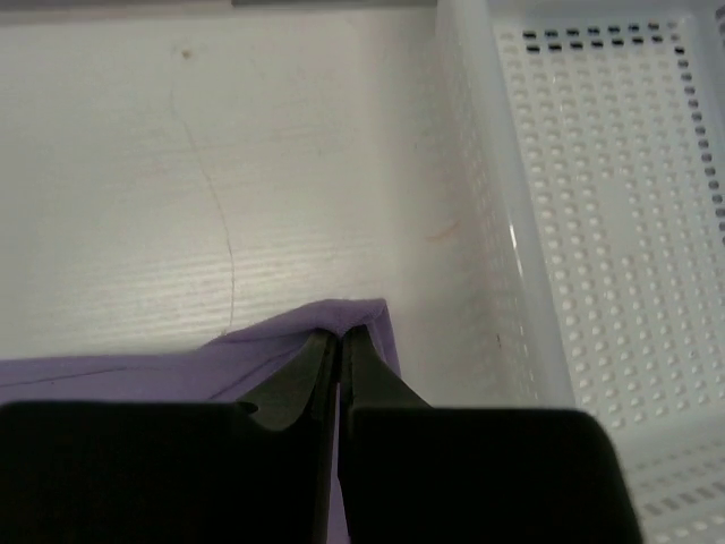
Query: The spot at 491,37 is it farther from camera than the spot at 604,427? (Y/N)
Result: N.
Query: The spot at 44,375 is it farther from camera than the spot at 650,137? (Y/N)
Result: N.
Query: In this picture, how far from the camera is the spot at 147,319? (Unit: centimetres)
Result: 22.7
Query: Give me the direct distance from the spot at 161,74 to the spot at 307,124. (Unit: centimetres)
Result: 8.3
Query: From this vantage point, how far off is the spot at 161,74? (Unit: centimetres)
Result: 24.1
Query: If you measured straight from the spot at 650,137 to the spot at 44,375 with a ruler, what would you get? (Unit: centimetres)
Result: 38.1
Query: From the camera's point of view, is the spot at 307,124 more than 40 centimetres away? (Y/N)
Result: N.
Query: Checking: how far is the spot at 147,319 from the spot at 604,427? (Unit: centimetres)
Result: 26.7
